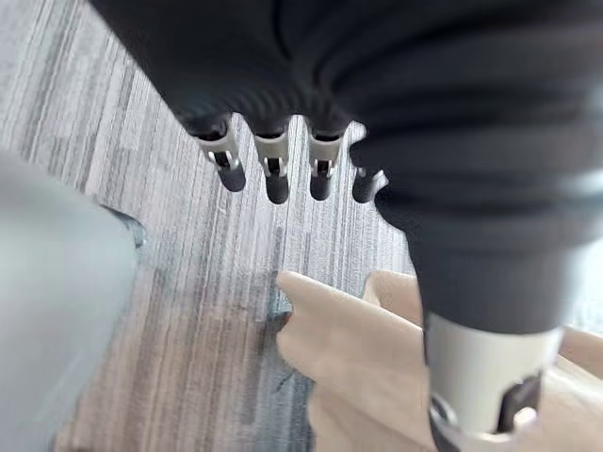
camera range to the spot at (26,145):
45.3 cm
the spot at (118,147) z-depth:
50.0 cm
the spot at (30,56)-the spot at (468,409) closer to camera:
The spot at (468,409)
